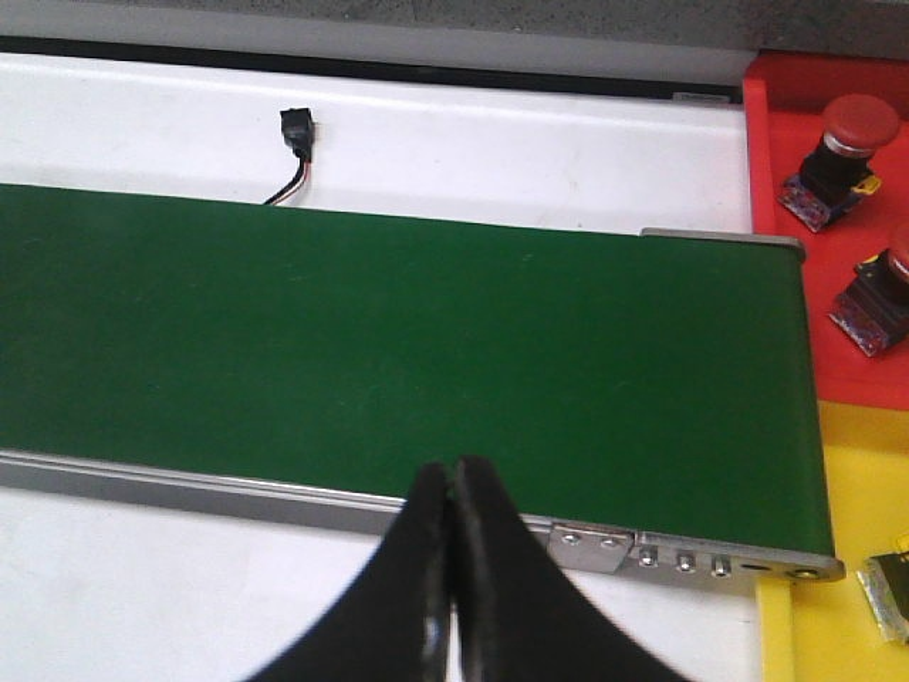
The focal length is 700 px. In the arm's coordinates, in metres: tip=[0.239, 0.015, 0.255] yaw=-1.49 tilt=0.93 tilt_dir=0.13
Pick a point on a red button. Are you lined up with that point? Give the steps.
Red button: at (862, 121)
Spot straight below the gripper: (500, 664)
Offset right in the image ≈ 0.206 m
Offset up in the image ≈ 0.257 m
Image right, in the arm's axes = (cos(yaw), sin(yaw)) = (cos(-1.49), sin(-1.49)) = (0.081, -0.997)
Image up, in the arm's axes = (-sin(yaw), cos(yaw)) = (0.997, 0.081)
Move = offset right * image right + offset up * image up = 0.206 * (0.081, -0.997) + 0.257 * (0.997, 0.081) = (0.273, -0.185) m
New position = tip + move = (0.239, 0.015) + (0.273, -0.185) = (0.512, -0.170) m
Distance to move = sqrt(0.273^2 + (-0.185)^2) = 0.330 m
Lined up (within 0.02 m)? 0.330 >= 0.02, so no
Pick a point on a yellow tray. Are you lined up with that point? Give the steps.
Yellow tray: at (818, 628)
Spot straight below the gripper: (500, 664)
Offset right in the image ≈ 0.144 m
Offset up in the image ≈ 0.020 m
Image right, in the arm's axes = (cos(yaw), sin(yaw)) = (cos(-1.49), sin(-1.49)) = (0.081, -0.997)
Image up, in the arm's axes = (-sin(yaw), cos(yaw)) = (0.997, 0.081)
Move = offset right * image right + offset up * image up = 0.144 * (0.081, -0.997) + 0.020 * (0.997, 0.081) = (0.032, -0.142) m
New position = tip + move = (0.239, 0.015) + (0.032, -0.142) = (0.271, -0.127) m
Distance to move = sqrt(0.032^2 + (-0.142)^2) = 0.146 m
Lined up (within 0.02 m)? 0.146 >= 0.02, so no
